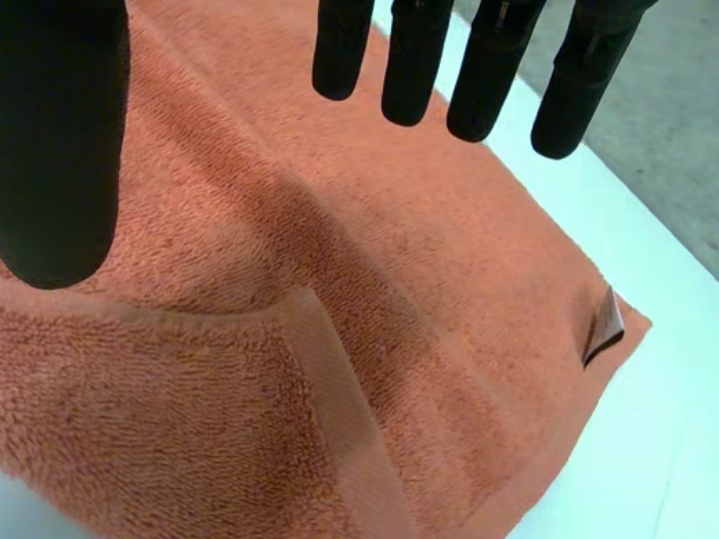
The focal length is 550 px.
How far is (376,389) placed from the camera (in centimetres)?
21.7

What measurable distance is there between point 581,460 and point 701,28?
40.7 cm

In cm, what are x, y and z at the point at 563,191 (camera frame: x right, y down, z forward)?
(16.4, -6.3, 44.4)

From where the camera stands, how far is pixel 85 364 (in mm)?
162

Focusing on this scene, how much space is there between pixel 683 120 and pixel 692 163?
0.131 feet

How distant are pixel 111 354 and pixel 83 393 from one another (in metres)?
0.015

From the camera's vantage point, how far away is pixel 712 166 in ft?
1.630

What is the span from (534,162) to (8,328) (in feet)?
1.298

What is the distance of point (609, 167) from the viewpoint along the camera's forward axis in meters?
0.543

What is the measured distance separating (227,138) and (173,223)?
54 mm

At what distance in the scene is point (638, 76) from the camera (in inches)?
19.92

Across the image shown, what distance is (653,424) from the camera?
314mm

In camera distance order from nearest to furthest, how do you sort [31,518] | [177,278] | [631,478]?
[31,518] → [177,278] → [631,478]

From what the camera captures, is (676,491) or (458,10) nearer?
(676,491)

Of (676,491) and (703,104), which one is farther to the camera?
(703,104)

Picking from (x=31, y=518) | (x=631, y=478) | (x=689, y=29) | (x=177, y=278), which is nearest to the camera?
(x=31, y=518)

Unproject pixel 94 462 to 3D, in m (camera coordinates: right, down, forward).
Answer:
(-0.073, 0.054, 0.149)

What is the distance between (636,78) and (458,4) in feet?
0.637

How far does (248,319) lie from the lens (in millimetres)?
198

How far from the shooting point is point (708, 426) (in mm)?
350

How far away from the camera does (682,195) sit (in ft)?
1.698

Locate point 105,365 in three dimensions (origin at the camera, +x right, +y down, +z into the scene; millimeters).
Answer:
(-78, 30, 165)

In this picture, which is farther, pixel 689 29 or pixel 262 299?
pixel 689 29
